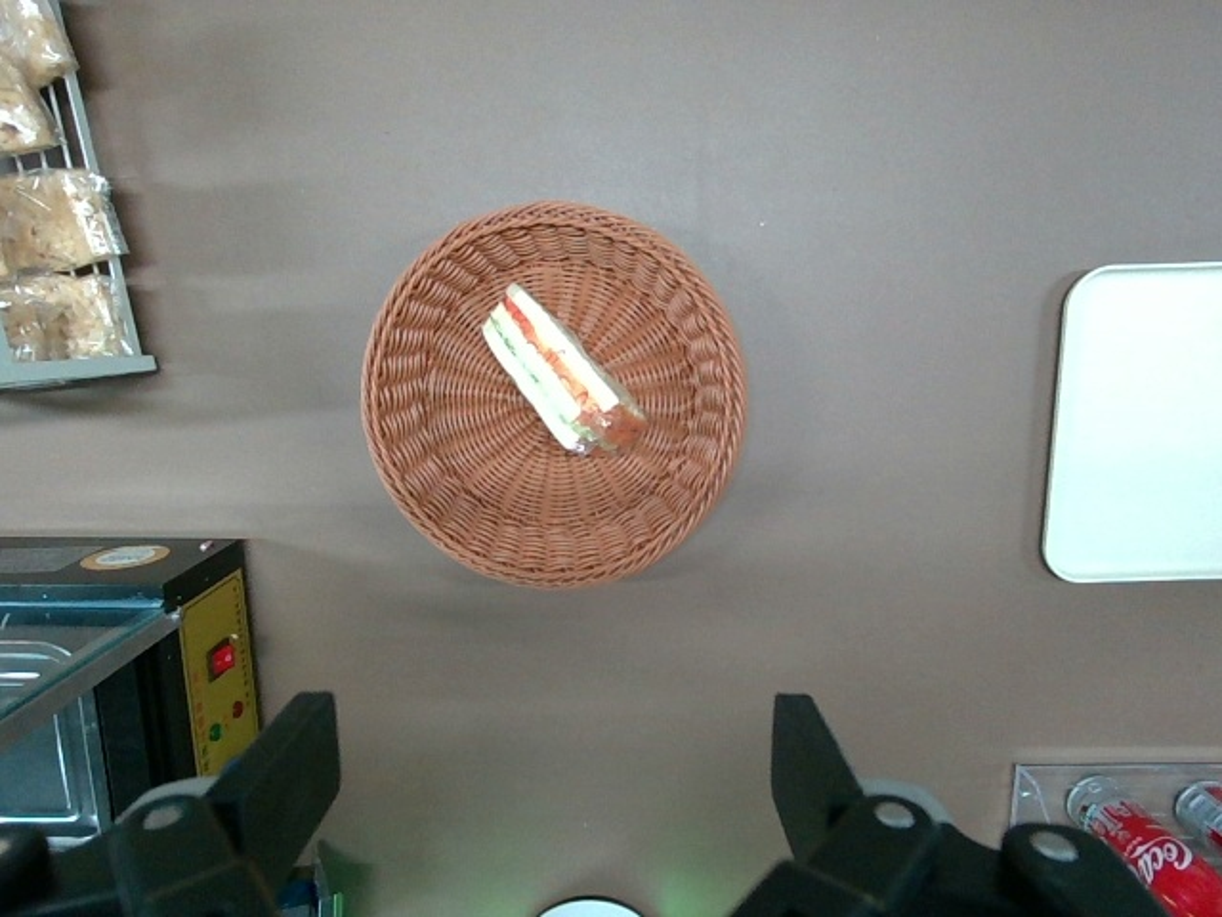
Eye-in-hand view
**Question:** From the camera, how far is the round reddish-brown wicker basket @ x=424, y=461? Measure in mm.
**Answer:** Estimated at 605 millimetres.

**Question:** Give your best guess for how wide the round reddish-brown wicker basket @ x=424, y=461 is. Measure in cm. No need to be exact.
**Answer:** It's about 29 centimetres across.

